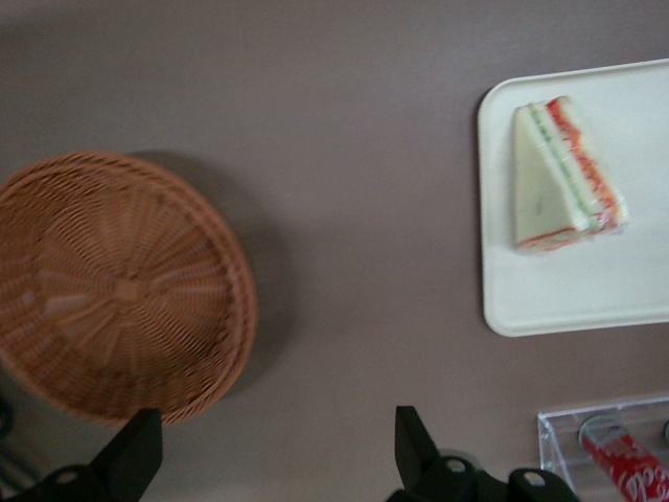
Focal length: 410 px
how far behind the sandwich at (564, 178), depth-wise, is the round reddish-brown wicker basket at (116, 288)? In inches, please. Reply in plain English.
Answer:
From the viewpoint, the round reddish-brown wicker basket at (116, 288) is farther than the sandwich at (564, 178) by approximately 4.1 inches.
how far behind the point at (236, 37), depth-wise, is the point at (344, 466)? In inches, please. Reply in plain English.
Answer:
From the viewpoint, the point at (344, 466) is farther than the point at (236, 37) by approximately 4.1 inches.
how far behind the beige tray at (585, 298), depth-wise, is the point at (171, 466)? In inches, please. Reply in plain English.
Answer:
From the viewpoint, the point at (171, 466) is farther than the beige tray at (585, 298) by approximately 2.7 inches.
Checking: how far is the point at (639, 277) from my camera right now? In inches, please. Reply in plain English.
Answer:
The distance from the camera to the point at (639, 277) is 17.1 inches.
